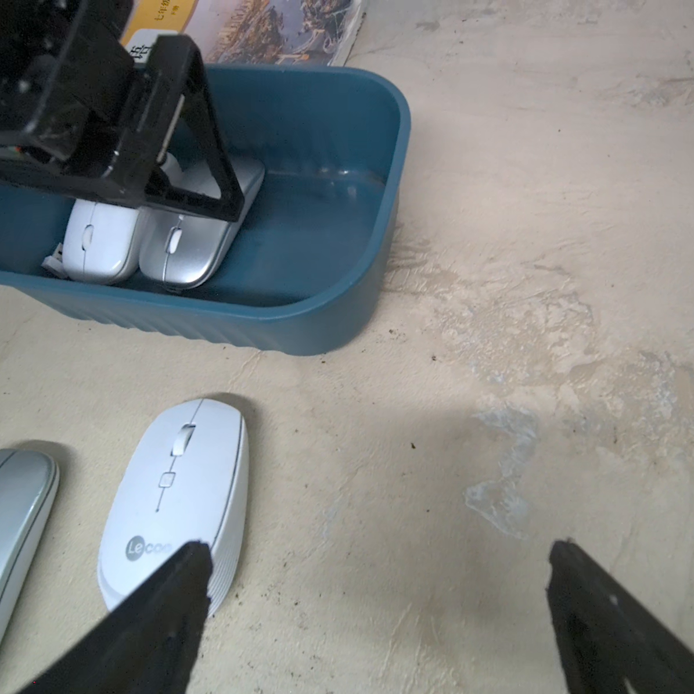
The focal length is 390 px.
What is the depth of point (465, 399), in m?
0.211
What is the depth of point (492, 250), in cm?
25.0
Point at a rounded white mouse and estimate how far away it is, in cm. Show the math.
Position in the image: (108, 230)
Endpoints: (64, 238), (140, 248)
Size in pixels = √((140 - 64)² + (248 - 238)²) = 77 px
True size ≈ 5.0 cm
Depth = focal length · true size / size in pixels = 390 · 5.0 / 77 = 25.3 cm
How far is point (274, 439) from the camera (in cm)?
21.3
